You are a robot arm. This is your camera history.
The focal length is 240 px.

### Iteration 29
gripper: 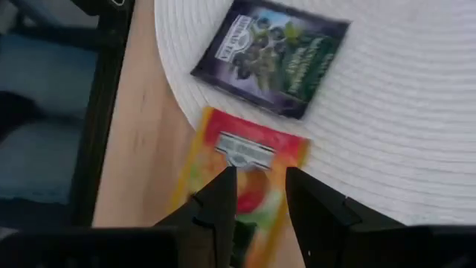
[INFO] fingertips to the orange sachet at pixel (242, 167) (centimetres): 2.5

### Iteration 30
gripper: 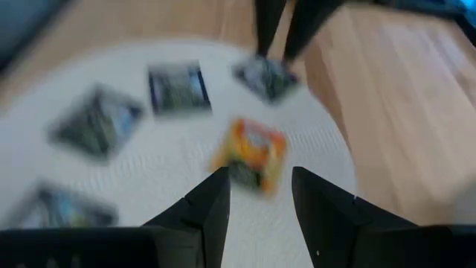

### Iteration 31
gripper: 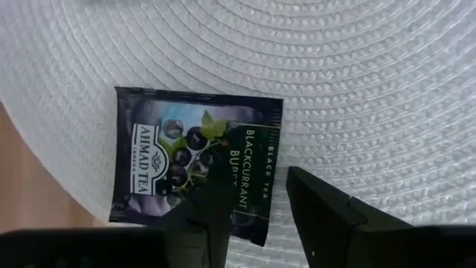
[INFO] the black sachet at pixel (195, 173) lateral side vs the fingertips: left
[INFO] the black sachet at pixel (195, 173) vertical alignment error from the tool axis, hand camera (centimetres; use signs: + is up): 0.8

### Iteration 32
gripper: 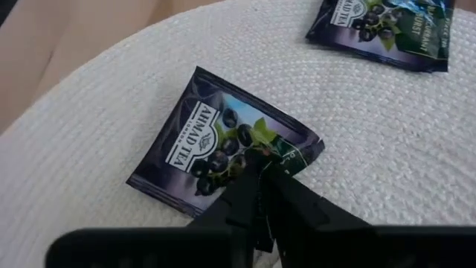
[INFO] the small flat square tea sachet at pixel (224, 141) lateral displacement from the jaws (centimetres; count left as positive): 1.7
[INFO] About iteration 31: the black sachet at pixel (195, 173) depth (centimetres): 9.4
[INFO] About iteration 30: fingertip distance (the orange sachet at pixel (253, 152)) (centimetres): 14.5
